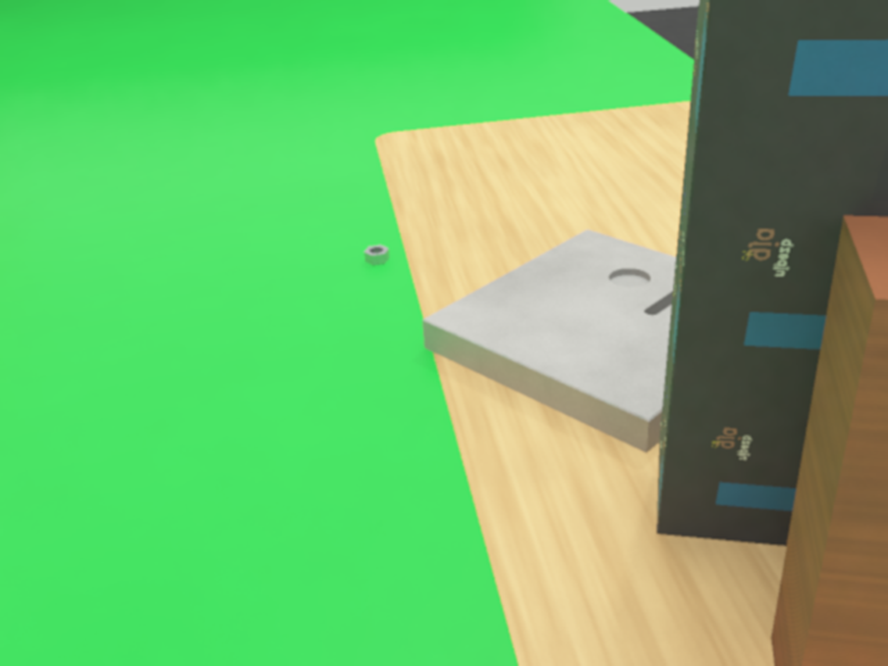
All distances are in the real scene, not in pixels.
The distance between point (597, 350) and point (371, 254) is 5.2 inches.
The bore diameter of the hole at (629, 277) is 0.6 inches.
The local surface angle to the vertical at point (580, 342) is 90°.
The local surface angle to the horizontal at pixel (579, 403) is 90°.
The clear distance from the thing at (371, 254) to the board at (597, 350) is 2.5 inches.
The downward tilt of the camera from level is 31°.
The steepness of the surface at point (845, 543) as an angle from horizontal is 90°.
